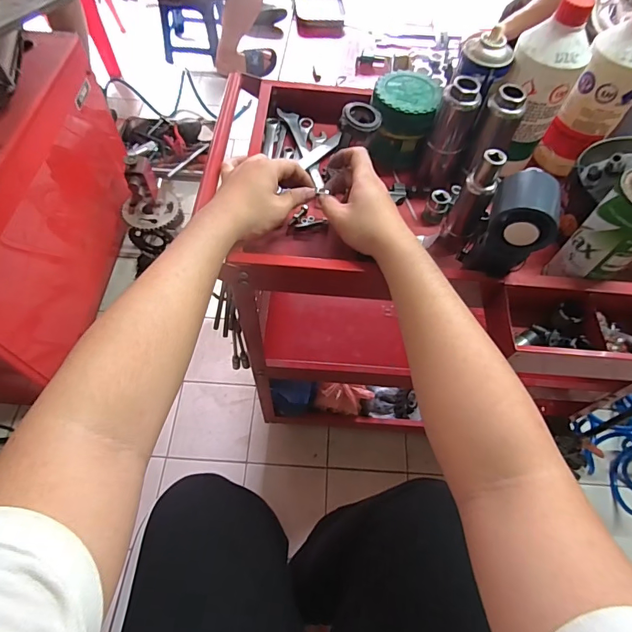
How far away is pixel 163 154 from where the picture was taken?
1571 millimetres

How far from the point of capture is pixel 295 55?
67.70 inches

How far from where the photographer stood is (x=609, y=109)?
553mm

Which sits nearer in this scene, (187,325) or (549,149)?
(187,325)

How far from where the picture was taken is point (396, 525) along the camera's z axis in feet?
1.705

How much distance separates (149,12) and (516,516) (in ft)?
9.061

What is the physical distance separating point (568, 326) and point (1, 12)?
1.058 m

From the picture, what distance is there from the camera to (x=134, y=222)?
1286 mm

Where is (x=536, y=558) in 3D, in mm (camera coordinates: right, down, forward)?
(134, 148, 256)

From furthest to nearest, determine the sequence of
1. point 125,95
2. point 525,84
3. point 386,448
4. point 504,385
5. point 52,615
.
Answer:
point 125,95
point 386,448
point 525,84
point 504,385
point 52,615

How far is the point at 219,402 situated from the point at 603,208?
953mm

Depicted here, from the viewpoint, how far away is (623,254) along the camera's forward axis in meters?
0.454

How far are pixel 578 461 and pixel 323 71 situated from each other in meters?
1.570

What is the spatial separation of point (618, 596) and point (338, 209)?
1.293 feet

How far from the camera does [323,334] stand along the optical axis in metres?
0.818

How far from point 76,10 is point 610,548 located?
204.9 centimetres

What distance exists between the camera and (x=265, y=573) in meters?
0.523

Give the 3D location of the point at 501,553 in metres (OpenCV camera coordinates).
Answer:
(0.121, 0.155, 0.274)

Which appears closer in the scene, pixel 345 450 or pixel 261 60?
pixel 345 450

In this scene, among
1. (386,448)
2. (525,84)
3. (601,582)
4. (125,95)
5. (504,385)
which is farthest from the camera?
(125,95)

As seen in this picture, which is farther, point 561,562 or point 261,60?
point 261,60

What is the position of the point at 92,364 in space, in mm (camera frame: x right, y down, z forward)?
(-153, 33, 287)

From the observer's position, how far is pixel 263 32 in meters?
2.248
